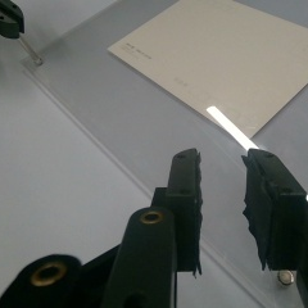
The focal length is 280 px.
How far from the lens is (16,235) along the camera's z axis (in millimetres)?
205

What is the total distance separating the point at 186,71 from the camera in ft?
0.814

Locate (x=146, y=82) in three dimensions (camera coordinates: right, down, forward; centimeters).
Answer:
(-0.5, -6.4, 25.3)

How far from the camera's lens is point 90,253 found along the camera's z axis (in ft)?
0.601

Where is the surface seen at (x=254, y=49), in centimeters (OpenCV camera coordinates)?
(9.1, -9.5, 24.2)

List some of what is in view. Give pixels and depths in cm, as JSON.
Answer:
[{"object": "small metal stud", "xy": [285, 277], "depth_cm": 14.2}]

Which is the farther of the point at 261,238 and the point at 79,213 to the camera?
the point at 79,213

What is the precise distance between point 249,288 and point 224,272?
16mm

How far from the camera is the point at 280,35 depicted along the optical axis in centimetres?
24.3

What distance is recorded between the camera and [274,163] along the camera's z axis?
0.279ft

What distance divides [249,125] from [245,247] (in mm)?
90

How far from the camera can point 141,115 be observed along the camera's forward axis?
0.768 feet

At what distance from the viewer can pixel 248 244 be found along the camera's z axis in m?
0.157

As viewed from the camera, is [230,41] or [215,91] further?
[230,41]

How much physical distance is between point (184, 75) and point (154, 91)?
3.1 cm

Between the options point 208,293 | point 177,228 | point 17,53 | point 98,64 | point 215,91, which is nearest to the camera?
point 177,228

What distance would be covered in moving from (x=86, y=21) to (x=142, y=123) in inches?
7.09

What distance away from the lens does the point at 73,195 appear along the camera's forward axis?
209 millimetres
